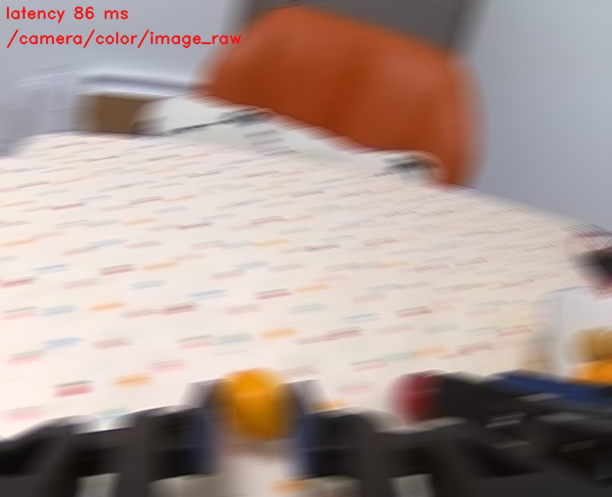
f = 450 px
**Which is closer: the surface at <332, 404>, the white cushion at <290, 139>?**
the surface at <332, 404>

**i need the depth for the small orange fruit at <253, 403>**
14.0 cm

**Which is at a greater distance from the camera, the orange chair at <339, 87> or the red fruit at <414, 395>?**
the orange chair

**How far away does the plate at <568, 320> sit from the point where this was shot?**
28.1 cm

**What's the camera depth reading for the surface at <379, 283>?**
29.8 cm

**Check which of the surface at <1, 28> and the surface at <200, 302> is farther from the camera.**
the surface at <1, 28>

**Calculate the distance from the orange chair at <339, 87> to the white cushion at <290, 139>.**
16.7 cm

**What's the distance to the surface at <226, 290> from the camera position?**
24.7 cm

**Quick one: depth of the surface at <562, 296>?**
28.1 cm

